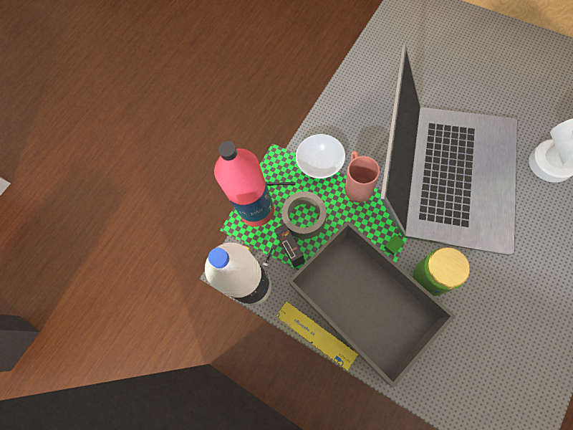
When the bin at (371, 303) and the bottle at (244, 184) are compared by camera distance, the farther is the bin.
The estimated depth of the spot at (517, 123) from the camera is 0.93 metres.
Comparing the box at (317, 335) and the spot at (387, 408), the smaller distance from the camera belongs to the box at (317, 335).
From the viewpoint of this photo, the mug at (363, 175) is 0.92 metres away.
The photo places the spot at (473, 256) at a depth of 0.85 metres.
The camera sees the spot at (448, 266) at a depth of 0.72 metres.
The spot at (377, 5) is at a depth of 1.91 metres.
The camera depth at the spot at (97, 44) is 2.00 metres.
